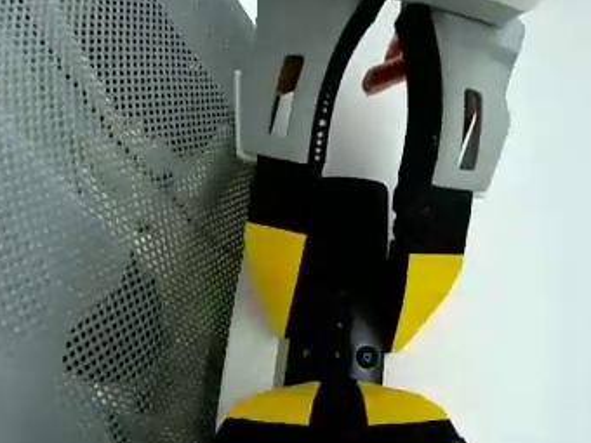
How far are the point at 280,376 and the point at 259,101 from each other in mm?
107

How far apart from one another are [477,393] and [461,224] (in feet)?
0.25

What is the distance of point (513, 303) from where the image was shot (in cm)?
14.8

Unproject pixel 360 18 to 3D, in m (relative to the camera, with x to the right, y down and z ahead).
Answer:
(0.020, -0.067, 0.105)

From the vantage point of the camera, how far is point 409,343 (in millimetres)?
146

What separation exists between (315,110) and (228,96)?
0.12 m

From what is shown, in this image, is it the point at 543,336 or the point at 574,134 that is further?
the point at 574,134

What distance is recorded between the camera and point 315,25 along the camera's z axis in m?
0.10

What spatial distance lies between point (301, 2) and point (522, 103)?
0.20 meters

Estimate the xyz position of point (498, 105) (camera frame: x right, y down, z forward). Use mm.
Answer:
(66, -39, 103)

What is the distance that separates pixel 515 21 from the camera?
0.09 meters

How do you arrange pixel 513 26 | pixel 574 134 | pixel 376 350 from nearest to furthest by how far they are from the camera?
1. pixel 513 26
2. pixel 376 350
3. pixel 574 134

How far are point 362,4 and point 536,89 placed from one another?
21.5 centimetres

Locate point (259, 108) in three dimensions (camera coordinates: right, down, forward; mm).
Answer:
(-12, -37, 115)

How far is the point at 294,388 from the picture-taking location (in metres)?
0.11

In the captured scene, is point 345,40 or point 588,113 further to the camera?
point 588,113

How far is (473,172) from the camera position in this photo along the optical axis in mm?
110

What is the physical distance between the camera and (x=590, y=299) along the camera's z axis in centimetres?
14.2

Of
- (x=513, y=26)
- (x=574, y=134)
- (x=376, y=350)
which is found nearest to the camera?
(x=513, y=26)

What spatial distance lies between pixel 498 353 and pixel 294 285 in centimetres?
9.7

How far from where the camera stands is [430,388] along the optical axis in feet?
0.44

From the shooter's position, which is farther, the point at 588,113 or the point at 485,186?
the point at 588,113

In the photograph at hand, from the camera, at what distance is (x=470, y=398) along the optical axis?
5.09 inches
